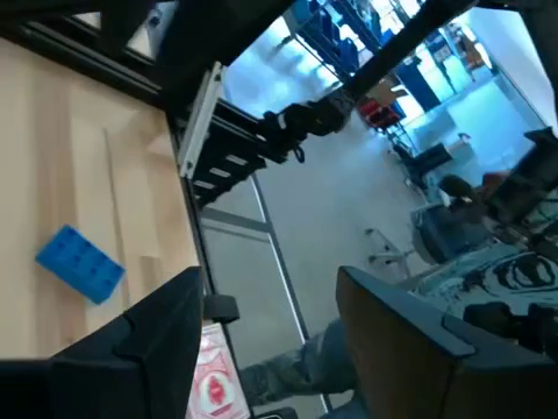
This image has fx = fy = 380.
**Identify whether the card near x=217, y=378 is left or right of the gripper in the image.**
Left.

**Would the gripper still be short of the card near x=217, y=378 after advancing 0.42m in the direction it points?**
No.

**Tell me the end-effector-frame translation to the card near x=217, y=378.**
Left 3cm, down 21cm, forward 18cm.

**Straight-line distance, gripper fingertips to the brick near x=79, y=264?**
24cm.

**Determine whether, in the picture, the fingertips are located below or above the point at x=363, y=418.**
Above.

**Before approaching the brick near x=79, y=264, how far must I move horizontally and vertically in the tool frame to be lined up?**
Left 14cm, down 9cm.

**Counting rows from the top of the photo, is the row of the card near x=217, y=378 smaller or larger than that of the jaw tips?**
Larger.

